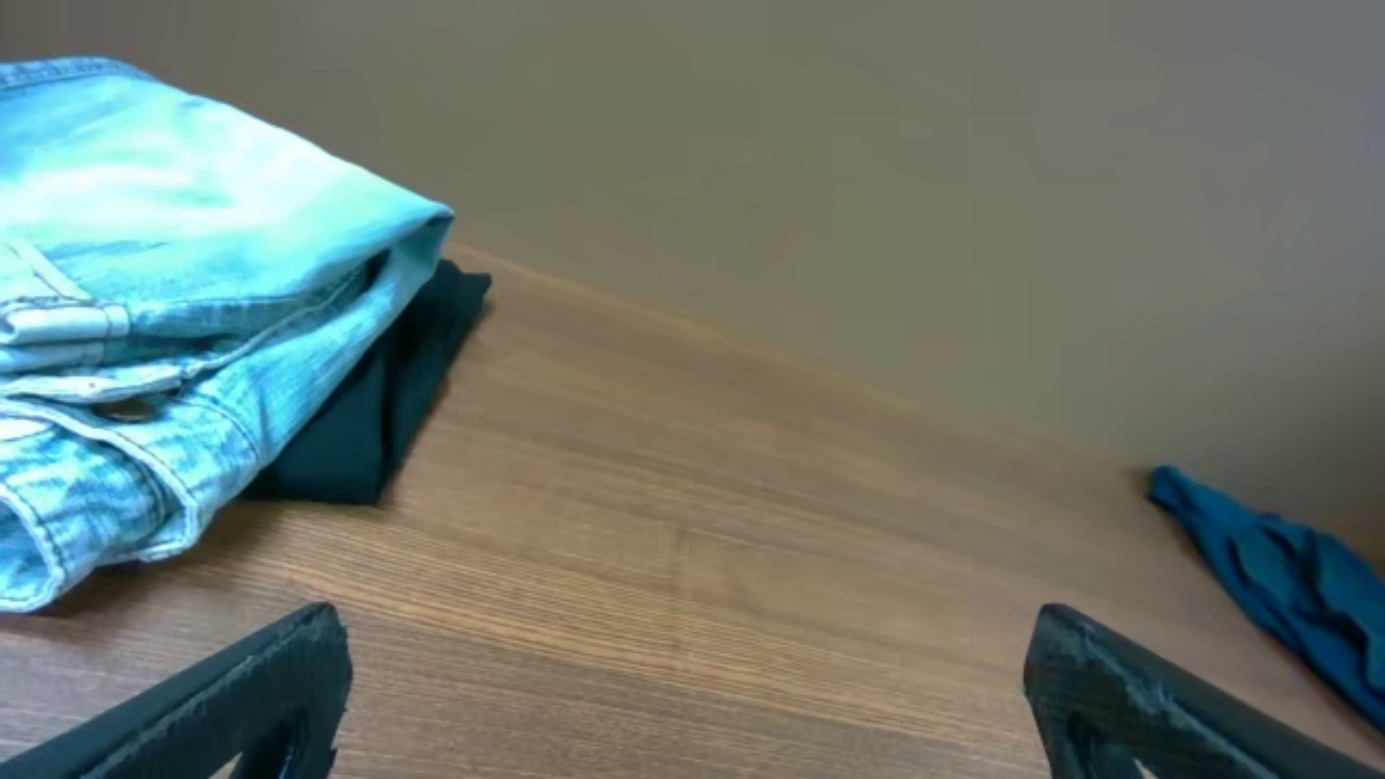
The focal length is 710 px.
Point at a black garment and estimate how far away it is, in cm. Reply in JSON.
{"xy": [338, 461], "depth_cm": 30.3}
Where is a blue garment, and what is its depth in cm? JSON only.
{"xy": [1306, 587], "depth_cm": 58.5}
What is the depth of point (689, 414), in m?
0.50
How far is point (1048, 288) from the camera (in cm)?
63.1
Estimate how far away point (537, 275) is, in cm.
59.0
